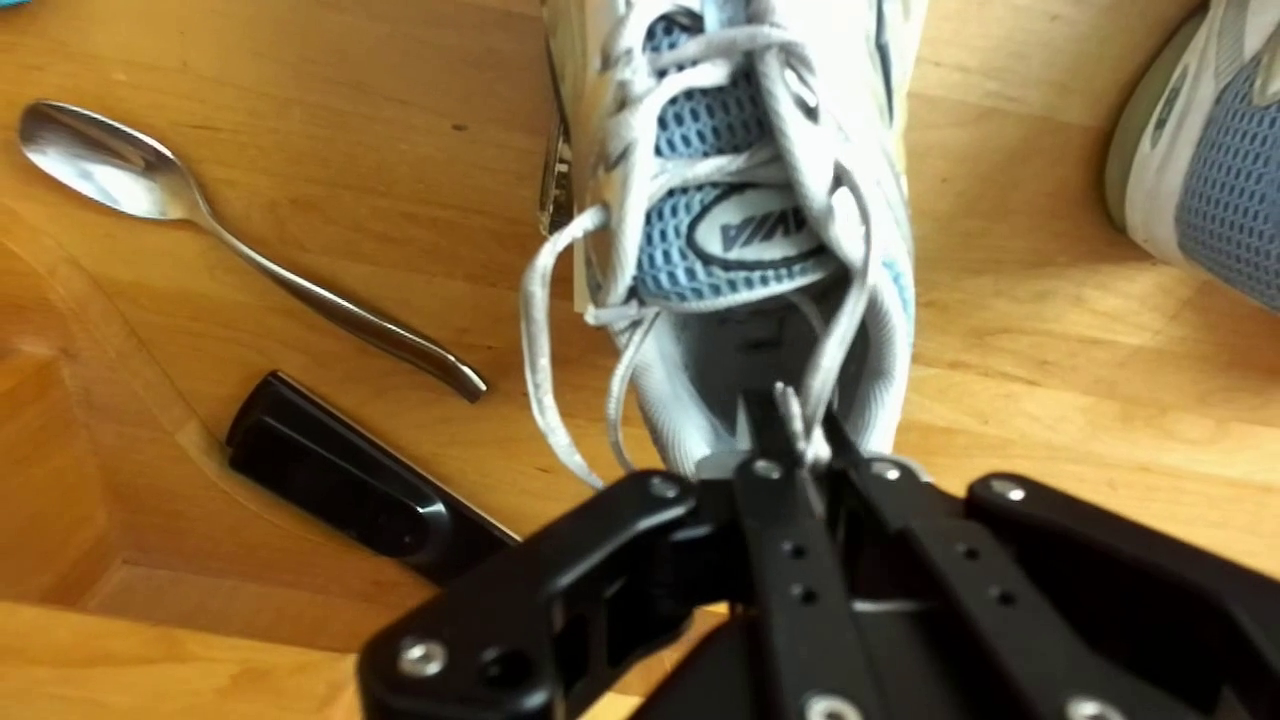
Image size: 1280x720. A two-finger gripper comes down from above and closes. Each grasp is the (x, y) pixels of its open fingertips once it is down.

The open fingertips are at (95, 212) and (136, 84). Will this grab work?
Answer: Yes

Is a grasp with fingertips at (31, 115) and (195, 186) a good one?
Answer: No

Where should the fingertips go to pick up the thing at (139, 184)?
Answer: [[112, 234], [165, 87]]

